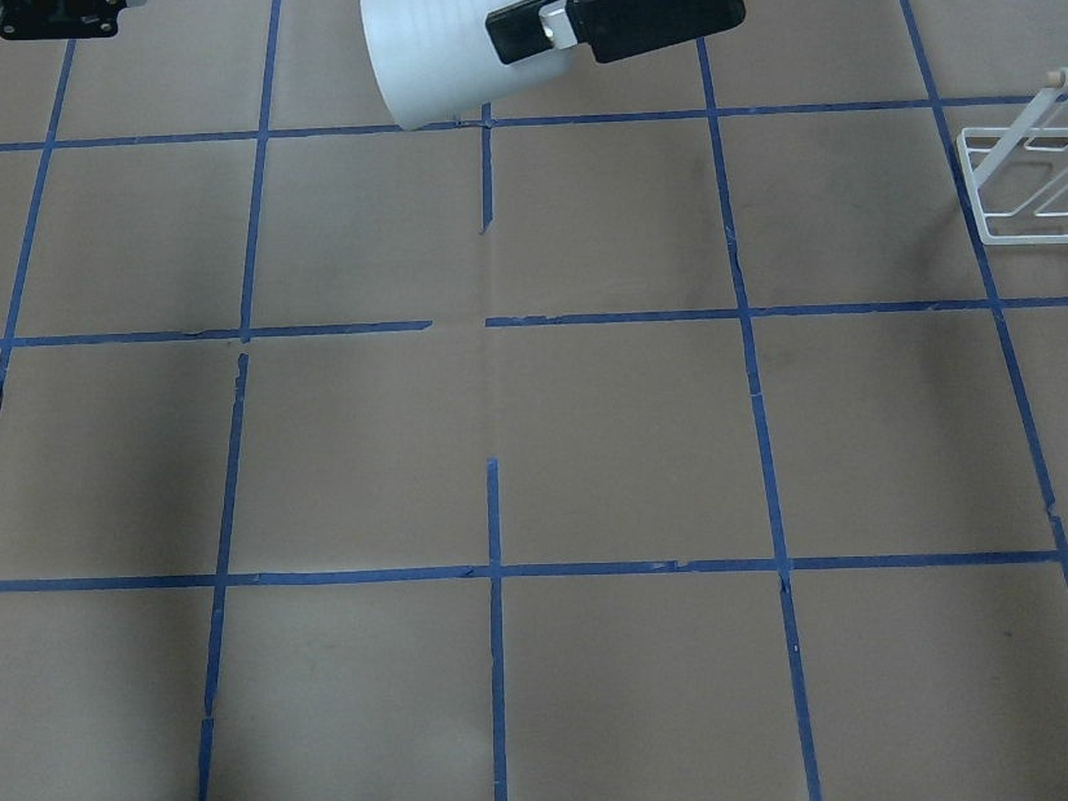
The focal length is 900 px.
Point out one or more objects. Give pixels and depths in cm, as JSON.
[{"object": "wooden rack dowel", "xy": [1058, 78], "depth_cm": 76.0}]
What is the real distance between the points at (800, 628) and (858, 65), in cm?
60.7
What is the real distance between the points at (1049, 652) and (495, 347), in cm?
52.9
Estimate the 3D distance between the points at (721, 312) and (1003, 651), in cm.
36.6
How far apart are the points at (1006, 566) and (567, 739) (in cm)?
40.0
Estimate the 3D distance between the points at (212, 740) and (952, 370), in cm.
72.9
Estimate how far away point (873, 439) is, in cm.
81.4
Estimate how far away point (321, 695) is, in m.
0.75
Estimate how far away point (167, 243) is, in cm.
94.3
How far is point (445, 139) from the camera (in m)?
0.98
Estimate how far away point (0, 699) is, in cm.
76.7
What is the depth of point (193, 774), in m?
0.73
